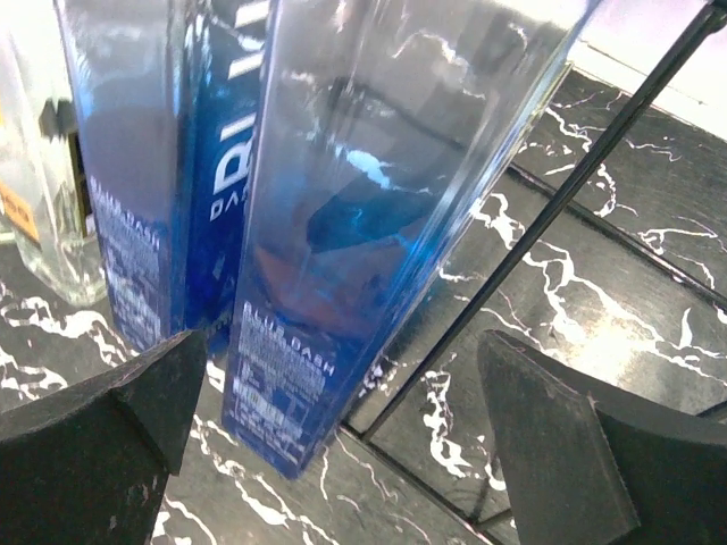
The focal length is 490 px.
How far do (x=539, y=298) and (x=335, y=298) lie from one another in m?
0.190

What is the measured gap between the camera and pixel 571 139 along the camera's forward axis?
30.7 centimetres

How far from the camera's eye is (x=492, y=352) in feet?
0.448

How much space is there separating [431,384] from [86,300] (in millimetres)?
227

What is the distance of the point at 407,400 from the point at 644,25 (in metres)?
0.261

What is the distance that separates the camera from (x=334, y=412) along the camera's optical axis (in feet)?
0.686

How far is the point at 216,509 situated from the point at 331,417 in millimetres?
170

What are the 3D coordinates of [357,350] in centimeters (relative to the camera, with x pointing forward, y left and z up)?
(16.7, 0.2, -2.6)

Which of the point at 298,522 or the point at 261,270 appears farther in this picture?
the point at 298,522

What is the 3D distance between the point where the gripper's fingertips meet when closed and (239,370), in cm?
8.9

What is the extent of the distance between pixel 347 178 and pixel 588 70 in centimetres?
25.6

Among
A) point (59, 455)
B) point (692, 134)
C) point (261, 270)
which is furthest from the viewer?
point (692, 134)

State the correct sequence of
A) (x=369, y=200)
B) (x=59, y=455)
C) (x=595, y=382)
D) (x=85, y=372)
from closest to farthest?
(x=59, y=455)
(x=595, y=382)
(x=369, y=200)
(x=85, y=372)

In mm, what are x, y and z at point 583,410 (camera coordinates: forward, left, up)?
(86, -38, -24)

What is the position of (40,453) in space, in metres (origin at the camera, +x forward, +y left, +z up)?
(0.067, 0.046, -0.026)

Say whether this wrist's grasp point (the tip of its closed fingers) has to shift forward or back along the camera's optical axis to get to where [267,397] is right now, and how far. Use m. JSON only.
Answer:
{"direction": "forward", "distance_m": 0.074}

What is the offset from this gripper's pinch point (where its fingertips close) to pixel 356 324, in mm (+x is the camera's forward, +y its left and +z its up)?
(9, -10, 3)

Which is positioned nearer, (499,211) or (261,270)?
(261,270)

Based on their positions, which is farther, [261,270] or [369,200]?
[261,270]

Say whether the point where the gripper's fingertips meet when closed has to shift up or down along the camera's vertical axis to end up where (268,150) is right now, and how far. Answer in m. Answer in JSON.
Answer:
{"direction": "up", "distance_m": 0.051}

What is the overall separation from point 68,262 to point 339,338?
0.200 meters

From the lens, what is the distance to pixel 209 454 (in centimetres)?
32.8

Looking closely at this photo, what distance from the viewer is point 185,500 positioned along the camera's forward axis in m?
0.329

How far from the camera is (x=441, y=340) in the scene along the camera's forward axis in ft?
0.982

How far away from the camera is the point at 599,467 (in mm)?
80

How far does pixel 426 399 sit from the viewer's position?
31.0 centimetres

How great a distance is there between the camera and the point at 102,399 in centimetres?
8.8
